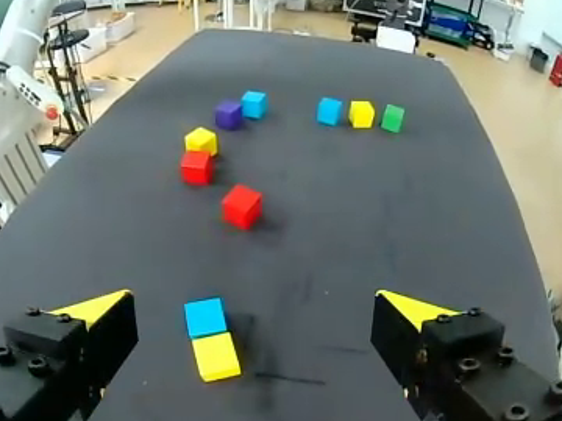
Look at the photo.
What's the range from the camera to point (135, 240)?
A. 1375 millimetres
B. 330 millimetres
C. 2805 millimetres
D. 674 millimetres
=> B
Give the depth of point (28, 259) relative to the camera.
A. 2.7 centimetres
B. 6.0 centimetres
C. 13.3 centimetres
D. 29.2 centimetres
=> D
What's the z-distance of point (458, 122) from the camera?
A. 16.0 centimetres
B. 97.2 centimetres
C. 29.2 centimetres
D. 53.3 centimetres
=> D
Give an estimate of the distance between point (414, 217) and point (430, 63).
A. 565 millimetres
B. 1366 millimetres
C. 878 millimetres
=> A
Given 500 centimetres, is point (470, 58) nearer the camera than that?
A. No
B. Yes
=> B
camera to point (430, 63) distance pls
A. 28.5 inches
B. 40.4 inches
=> A
